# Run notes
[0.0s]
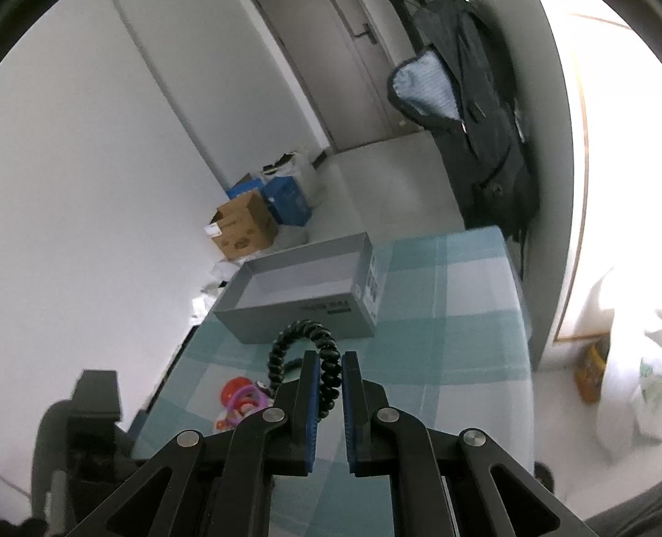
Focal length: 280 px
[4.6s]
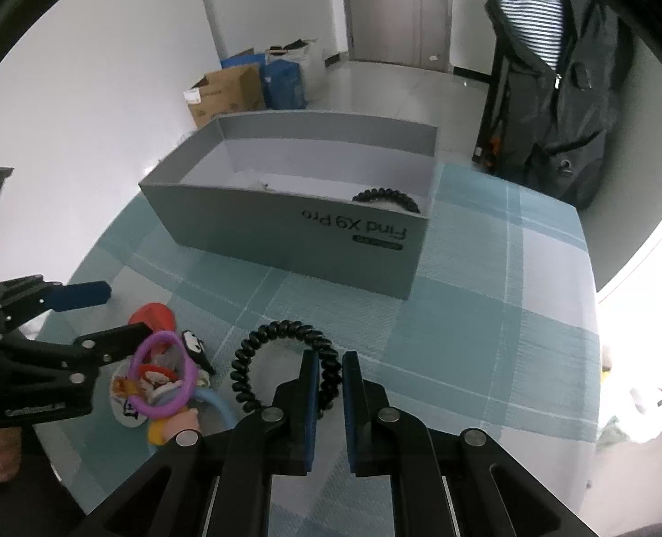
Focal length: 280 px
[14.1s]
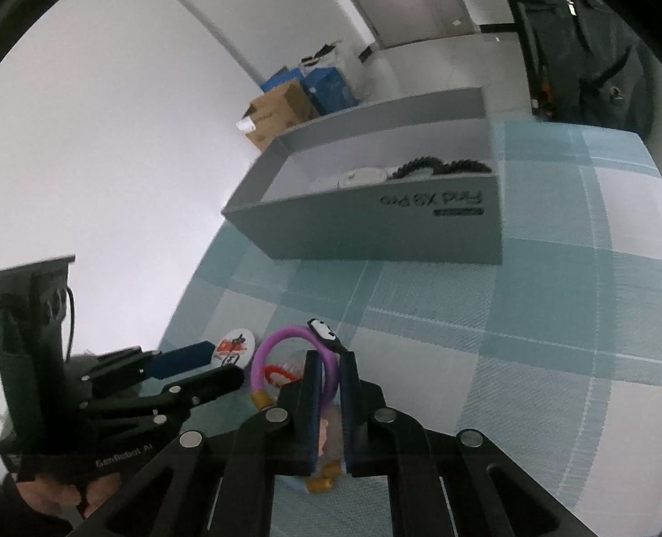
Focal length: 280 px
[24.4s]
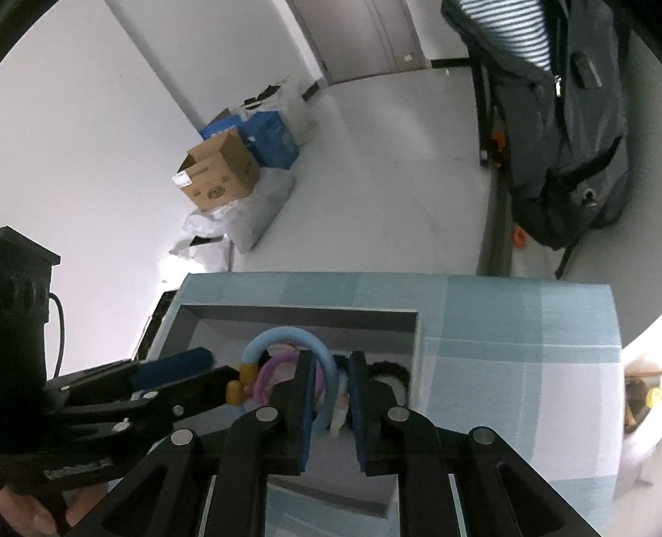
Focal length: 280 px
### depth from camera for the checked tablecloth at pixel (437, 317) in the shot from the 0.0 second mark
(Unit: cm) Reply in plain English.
Estimated at 24.9 cm.

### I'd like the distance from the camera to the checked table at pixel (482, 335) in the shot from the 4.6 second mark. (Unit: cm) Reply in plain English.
It's 13.4 cm away.

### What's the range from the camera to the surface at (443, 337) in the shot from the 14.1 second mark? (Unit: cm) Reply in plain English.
The camera is 13.0 cm from the surface at (443, 337) in the shot from the 14.1 second mark.

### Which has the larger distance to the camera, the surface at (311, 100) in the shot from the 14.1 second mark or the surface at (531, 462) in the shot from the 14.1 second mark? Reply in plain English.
It would be the surface at (311, 100) in the shot from the 14.1 second mark.

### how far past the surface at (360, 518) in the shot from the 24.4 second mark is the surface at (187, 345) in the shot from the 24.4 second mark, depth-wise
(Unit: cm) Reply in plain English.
Just about 8.2 cm.

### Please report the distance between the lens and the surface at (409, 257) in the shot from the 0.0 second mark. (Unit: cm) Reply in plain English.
About 33.6 cm from the camera.

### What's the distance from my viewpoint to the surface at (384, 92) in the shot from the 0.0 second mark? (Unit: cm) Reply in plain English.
201.6 cm.

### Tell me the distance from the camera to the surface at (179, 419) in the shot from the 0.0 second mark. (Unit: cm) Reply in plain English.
27.5 cm.

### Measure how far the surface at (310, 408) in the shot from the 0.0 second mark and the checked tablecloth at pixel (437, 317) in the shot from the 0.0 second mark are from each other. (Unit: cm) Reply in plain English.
My estimate is 20.3 cm.

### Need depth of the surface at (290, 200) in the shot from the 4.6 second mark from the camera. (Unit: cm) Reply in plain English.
Maybe 12.1 cm.

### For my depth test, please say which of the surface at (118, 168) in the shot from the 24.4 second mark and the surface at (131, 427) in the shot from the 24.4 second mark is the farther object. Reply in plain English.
That's the surface at (118, 168) in the shot from the 24.4 second mark.

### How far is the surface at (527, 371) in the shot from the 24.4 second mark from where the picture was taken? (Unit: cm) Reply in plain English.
That's 13.4 cm.

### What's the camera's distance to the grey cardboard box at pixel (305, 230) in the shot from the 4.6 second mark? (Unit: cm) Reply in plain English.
The camera is 13.5 cm from the grey cardboard box at pixel (305, 230) in the shot from the 4.6 second mark.

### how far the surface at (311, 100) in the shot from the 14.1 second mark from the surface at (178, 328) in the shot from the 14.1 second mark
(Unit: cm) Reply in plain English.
114.3 cm or so.

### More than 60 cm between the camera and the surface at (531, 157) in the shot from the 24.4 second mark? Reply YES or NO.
NO

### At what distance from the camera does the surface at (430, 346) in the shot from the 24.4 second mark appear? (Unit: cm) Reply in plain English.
Around 17.2 cm.

